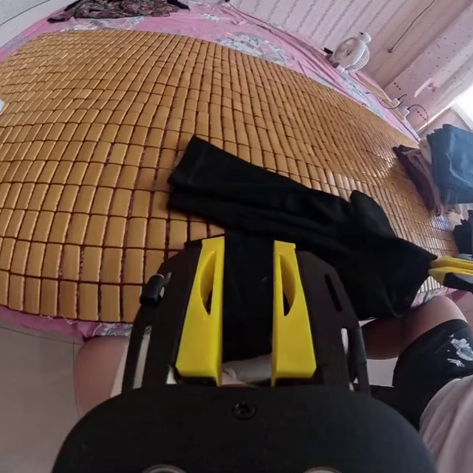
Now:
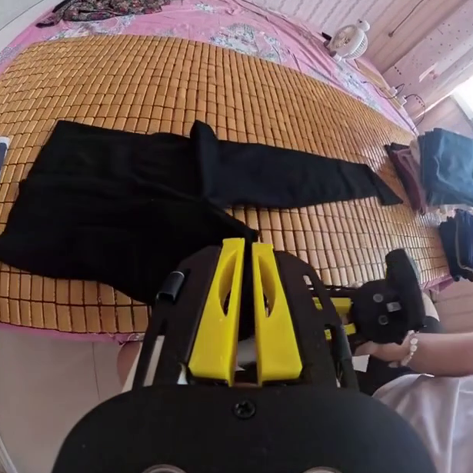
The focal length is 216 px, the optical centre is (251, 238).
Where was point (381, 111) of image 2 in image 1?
[386, 119]
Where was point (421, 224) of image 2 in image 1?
[437, 227]
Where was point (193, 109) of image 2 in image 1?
[197, 89]
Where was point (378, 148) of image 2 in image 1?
[387, 149]
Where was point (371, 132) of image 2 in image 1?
[378, 135]
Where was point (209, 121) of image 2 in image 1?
[214, 101]
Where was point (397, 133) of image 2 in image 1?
[403, 139]
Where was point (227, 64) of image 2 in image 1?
[233, 60]
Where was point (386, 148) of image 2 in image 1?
[395, 150]
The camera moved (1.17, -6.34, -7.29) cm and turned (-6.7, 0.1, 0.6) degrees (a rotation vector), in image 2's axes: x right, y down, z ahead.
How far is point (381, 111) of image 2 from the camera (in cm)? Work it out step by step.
In image 1: (386, 119)
Lens distortion: too large to triangulate
Depth by eye ≈ 86.9 cm
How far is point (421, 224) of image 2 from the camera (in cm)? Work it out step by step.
In image 1: (437, 227)
Lens distortion: too large to triangulate
Depth by eye ≈ 65.0 cm
